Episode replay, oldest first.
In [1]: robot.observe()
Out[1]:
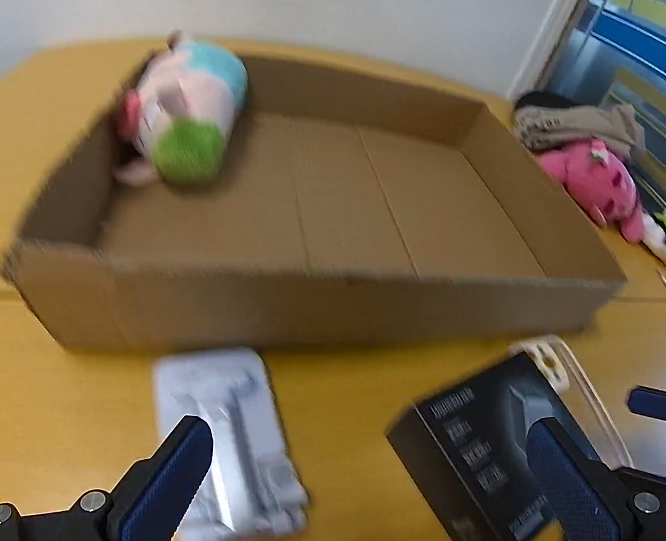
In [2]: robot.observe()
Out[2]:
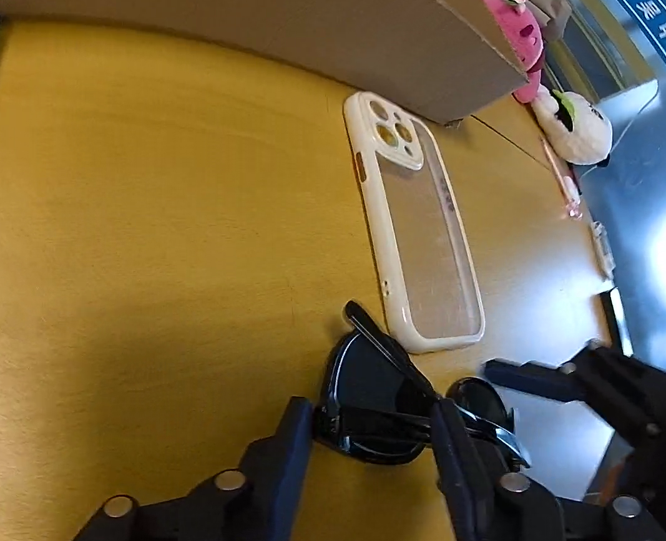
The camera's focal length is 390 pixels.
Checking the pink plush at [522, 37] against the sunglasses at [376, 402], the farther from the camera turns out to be the pink plush.
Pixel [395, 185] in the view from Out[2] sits 0.19 m from the camera.
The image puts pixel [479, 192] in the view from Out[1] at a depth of 0.44 m.
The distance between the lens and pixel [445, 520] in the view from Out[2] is 0.14 m.
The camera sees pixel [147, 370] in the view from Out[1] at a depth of 0.20 m.
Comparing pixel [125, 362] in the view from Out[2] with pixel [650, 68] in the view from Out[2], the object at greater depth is pixel [650, 68] in the view from Out[2].
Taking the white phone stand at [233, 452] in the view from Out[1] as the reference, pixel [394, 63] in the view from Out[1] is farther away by 0.73 m.
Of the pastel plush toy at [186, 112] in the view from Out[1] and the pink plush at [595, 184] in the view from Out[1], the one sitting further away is the pink plush.
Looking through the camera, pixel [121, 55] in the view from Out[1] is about 0.57 m away.
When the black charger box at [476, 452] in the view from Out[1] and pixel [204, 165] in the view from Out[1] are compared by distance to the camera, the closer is the black charger box at [476, 452] in the view from Out[1].
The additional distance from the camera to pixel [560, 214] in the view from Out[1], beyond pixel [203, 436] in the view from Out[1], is 0.24 m.
